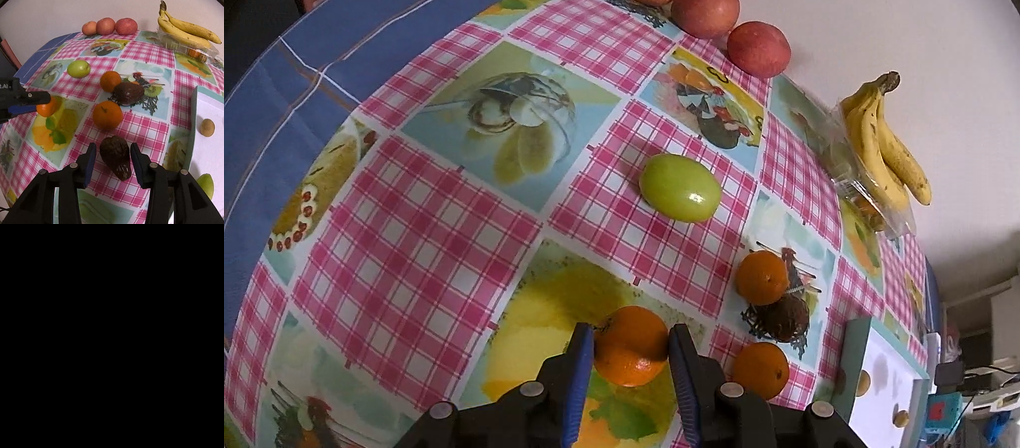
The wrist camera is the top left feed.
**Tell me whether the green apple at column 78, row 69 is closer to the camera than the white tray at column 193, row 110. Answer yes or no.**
no

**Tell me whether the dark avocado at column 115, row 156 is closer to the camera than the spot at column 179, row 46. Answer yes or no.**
yes

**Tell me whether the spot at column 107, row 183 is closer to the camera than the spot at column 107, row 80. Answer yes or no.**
yes

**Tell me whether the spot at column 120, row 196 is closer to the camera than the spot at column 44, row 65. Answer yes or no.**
yes

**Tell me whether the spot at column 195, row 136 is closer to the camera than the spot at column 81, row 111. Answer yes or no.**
yes

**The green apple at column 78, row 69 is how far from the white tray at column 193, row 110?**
roughly 20.5 cm

